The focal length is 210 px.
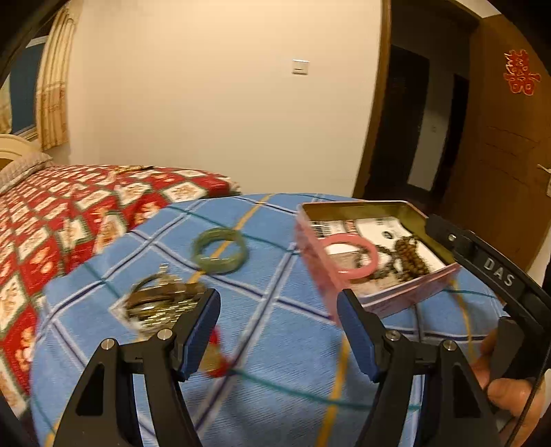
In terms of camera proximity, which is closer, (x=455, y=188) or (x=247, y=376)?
(x=247, y=376)

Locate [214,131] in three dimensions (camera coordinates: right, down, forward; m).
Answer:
(-0.411, -0.692, 1.215)

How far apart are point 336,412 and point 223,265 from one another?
16.8 cm

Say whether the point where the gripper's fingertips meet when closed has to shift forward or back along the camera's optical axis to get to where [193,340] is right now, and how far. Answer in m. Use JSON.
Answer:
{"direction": "back", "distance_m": 0.056}

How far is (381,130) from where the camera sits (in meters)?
2.229

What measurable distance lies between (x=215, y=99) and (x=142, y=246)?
126.7 cm

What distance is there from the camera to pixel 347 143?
1.114 meters

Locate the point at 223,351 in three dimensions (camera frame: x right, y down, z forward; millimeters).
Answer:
(-41, 87, 141)

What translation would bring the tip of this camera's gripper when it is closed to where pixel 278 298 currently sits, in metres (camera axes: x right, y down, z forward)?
(0.001, 0.023, 0.062)

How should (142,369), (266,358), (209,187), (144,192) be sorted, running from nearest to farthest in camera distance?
(142,369) → (266,358) → (144,192) → (209,187)

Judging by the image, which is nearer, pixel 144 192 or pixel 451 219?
pixel 144 192

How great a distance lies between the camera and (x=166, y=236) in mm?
235

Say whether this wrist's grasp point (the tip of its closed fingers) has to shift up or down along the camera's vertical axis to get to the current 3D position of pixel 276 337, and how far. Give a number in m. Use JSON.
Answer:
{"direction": "down", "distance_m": 0.046}

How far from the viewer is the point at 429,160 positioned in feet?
7.405

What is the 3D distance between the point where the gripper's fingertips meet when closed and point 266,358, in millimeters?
58

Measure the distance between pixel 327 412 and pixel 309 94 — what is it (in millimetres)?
1301

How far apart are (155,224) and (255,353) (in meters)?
0.208

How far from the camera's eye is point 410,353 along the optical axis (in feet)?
0.197

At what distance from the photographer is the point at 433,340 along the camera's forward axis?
15.1 centimetres

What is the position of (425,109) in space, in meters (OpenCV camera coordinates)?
(1.939, -1.673, 1.888)

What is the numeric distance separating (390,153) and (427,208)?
3.064ft

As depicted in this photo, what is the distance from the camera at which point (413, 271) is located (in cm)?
20.9

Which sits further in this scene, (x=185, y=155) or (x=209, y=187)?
(x=185, y=155)

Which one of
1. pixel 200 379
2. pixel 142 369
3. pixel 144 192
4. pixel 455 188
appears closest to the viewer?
pixel 142 369

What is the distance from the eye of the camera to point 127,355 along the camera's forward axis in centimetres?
6.1

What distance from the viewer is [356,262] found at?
238 mm

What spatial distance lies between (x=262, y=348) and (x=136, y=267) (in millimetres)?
154
